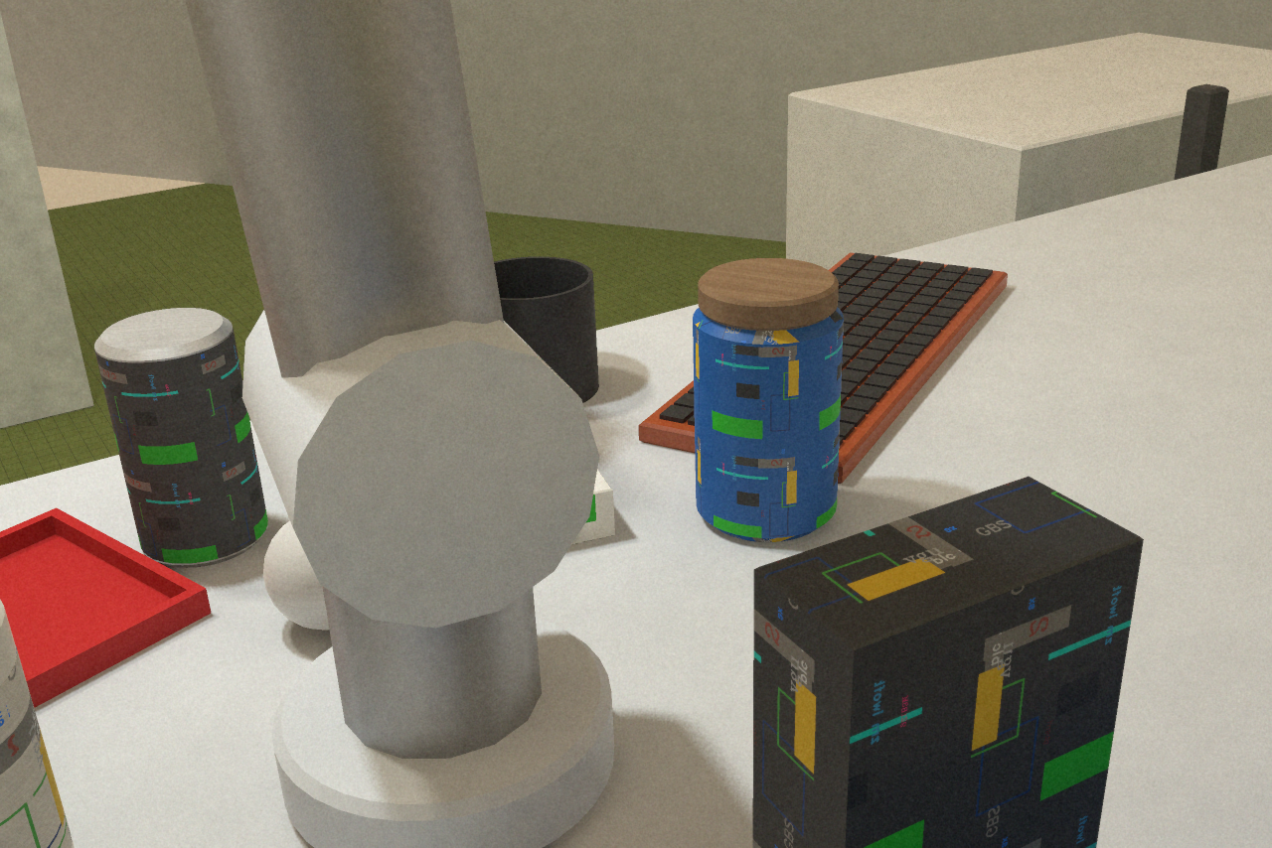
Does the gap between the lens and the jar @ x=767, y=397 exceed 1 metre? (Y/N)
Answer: N.
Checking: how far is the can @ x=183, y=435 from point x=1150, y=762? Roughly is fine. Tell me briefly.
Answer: Just about 0.46 metres.
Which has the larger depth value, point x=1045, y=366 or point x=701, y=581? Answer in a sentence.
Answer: It's point x=1045, y=366.
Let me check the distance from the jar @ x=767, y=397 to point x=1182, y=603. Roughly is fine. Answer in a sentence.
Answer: It comes to 0.22 metres.
